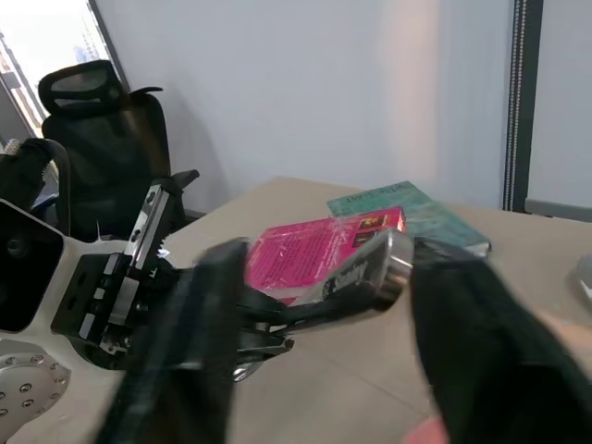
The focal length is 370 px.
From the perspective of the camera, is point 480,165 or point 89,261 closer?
point 89,261

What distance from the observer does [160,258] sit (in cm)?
18.5

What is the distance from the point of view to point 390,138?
873 mm

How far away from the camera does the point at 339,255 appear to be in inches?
18.76

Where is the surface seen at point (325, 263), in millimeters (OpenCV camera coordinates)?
(41, 53, 476)

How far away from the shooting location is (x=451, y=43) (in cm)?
72.0

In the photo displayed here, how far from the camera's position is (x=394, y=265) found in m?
0.088

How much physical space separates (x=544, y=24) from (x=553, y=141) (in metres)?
0.200

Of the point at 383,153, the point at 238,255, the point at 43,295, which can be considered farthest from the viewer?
the point at 383,153

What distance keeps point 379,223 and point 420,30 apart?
48.8 centimetres

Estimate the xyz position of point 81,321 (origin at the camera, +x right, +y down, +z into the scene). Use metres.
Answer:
(-0.096, 0.044, 0.161)

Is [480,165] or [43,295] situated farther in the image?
[480,165]

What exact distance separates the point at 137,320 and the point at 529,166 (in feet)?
2.448

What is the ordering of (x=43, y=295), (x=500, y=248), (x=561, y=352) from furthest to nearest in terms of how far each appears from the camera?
(x=500, y=248) → (x=43, y=295) → (x=561, y=352)

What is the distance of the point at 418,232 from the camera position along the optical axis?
527mm

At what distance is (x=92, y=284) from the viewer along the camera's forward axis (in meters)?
0.166

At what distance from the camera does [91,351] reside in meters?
0.171

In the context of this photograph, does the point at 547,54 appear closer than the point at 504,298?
No

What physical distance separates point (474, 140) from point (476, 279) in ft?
2.600

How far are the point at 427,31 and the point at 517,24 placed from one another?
16.4 centimetres

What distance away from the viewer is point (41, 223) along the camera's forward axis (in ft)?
0.496

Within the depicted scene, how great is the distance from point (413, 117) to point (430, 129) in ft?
0.153

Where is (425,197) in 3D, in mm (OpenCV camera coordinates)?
(226, -44, 627)
